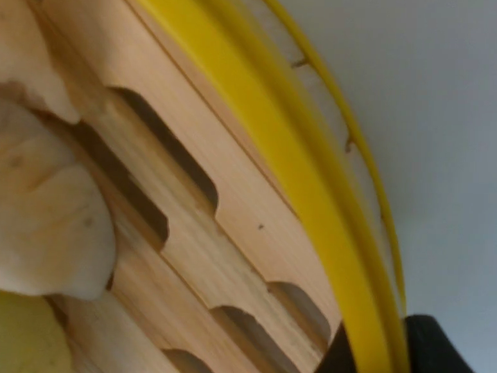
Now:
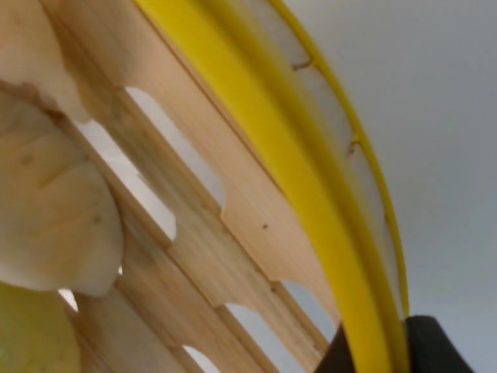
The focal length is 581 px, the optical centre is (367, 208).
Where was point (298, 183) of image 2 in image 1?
moved
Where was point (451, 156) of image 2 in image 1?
out of view
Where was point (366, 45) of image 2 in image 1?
out of view
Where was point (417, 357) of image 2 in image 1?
on the gripper
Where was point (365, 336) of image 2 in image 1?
moved
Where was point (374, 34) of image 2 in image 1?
out of view
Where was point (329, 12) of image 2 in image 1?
out of view
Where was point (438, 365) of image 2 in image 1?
on the gripper
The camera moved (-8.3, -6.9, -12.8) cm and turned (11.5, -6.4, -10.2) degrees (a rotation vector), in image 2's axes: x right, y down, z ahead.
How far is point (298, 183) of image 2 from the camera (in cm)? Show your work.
In image 1: it moved, so can't triangulate
Estimated depth ≈ 6.9 cm
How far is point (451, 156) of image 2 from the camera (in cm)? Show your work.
In image 1: out of view, so can't triangulate
Estimated depth ≈ 26.8 cm
